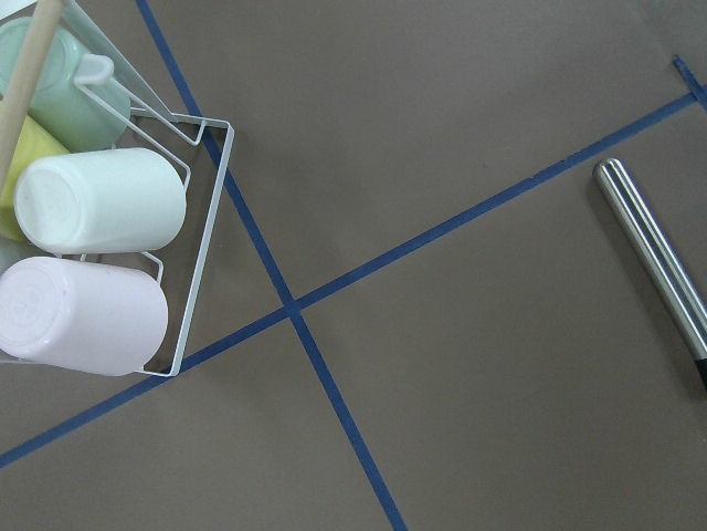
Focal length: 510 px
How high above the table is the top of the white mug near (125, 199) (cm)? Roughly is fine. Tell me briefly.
Its top is 16 cm up.
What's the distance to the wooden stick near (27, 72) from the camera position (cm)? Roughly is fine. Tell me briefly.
I'd say 31 cm.
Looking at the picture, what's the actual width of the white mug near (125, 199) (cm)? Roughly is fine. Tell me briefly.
That'd be about 6 cm.
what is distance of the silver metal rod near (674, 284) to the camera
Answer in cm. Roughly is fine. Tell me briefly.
Depth: 41 cm.
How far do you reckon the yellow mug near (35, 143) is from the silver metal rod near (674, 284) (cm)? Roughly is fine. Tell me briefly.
Just about 47 cm.
